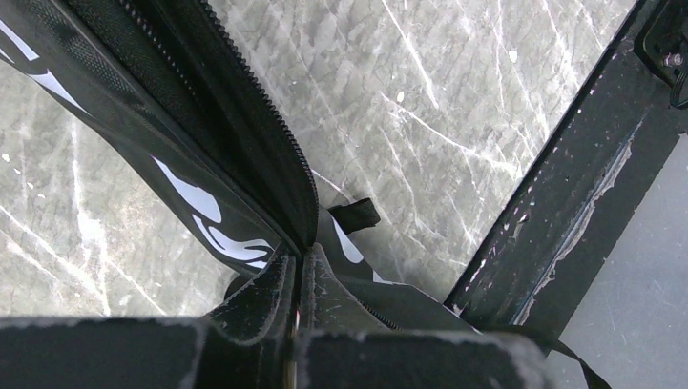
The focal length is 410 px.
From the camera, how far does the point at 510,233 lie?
14.32 inches

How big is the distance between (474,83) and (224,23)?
19.6cm

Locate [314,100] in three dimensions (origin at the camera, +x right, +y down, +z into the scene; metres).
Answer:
(-0.021, -0.067, 0.294)

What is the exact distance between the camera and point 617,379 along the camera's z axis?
42.6 centimetres

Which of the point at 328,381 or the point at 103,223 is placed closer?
the point at 328,381

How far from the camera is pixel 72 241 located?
25.4 cm

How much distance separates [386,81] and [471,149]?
9.2 centimetres

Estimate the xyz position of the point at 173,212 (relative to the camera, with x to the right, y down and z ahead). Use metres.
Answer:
(-0.116, 0.012, 0.272)

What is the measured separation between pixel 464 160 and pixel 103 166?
0.872ft

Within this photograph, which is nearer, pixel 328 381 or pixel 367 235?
pixel 328 381

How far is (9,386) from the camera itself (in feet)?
0.096

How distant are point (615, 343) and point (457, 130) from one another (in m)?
0.282

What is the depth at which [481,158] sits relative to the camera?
0.346 meters

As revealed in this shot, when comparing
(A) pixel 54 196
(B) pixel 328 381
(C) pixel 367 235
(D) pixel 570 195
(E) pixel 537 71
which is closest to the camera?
(B) pixel 328 381

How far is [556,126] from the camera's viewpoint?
1.224ft

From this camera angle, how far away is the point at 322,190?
30.4cm

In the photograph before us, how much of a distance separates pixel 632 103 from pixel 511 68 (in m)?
0.134

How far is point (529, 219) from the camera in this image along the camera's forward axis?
368mm

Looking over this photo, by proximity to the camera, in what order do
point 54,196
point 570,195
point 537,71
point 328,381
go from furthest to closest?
point 570,195
point 537,71
point 54,196
point 328,381

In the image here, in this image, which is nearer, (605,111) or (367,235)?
(367,235)

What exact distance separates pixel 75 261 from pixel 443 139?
10.92 inches

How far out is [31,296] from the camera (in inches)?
9.81

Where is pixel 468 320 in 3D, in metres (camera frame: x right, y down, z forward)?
(0.107, 0.109, 0.359)
